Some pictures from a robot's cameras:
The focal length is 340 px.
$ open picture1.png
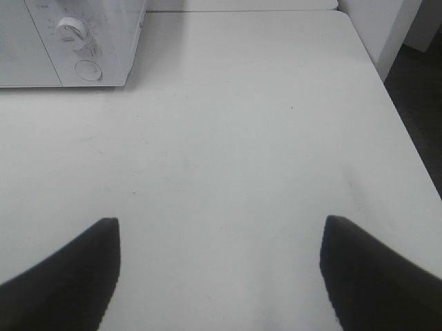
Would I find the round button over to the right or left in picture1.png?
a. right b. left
b.
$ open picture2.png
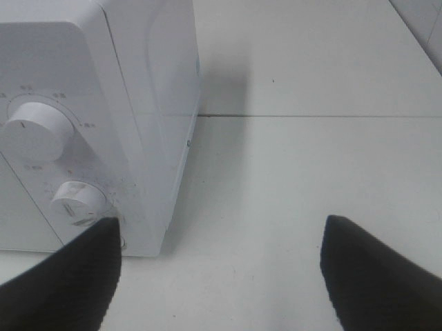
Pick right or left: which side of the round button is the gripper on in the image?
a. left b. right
b.
